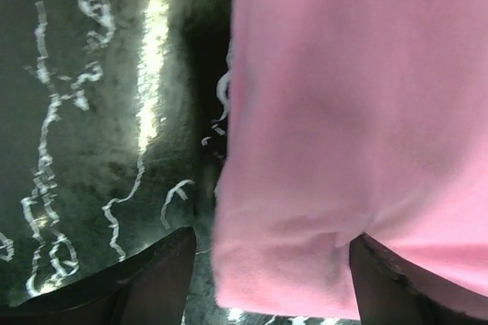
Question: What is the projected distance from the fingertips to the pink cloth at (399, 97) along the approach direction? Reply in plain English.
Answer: About 2.4 cm, forward only.

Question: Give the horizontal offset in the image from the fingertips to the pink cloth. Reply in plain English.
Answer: 4.5 cm to the right, approximately.

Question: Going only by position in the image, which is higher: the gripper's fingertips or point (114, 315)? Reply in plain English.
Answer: In the image, the gripper's fingertips appear higher than point (114, 315).

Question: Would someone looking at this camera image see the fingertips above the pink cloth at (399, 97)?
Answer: No.

